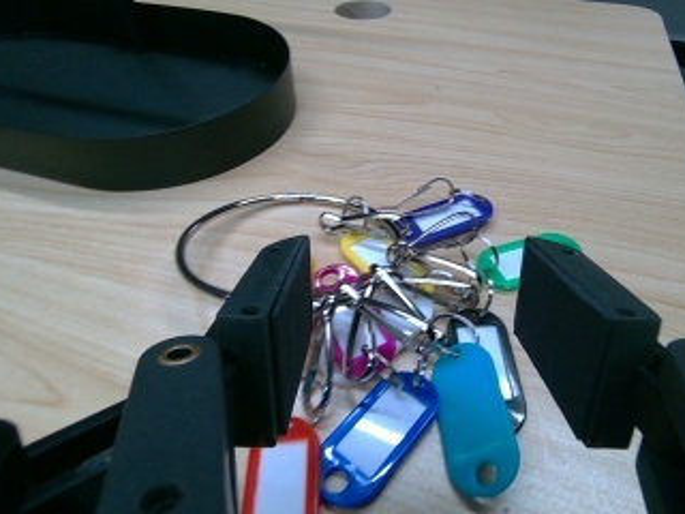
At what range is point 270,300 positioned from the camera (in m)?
0.078

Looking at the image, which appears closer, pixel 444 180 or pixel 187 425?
pixel 187 425

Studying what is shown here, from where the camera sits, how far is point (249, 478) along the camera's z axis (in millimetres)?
134

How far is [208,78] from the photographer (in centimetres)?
31.8

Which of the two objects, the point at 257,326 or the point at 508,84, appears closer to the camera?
the point at 257,326

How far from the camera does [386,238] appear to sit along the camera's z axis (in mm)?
198

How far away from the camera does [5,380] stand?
167mm

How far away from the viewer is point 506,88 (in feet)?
0.975

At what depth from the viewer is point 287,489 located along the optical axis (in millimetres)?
130

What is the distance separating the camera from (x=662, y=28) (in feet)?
1.181

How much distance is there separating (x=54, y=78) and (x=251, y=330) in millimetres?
337

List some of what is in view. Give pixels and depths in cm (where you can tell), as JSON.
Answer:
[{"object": "black oval tray", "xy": [191, 150], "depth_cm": 22.7}, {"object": "wire ring", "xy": [407, 322]}]

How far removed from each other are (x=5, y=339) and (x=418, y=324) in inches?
5.91

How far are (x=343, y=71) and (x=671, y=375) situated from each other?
11.84 inches

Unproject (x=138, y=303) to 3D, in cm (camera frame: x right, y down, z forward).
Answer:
(-7.9, 1.8, 18.7)

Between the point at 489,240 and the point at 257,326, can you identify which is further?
the point at 489,240

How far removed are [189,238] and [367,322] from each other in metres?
0.097

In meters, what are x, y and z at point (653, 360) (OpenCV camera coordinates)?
(0.049, 0.016, 0.070)
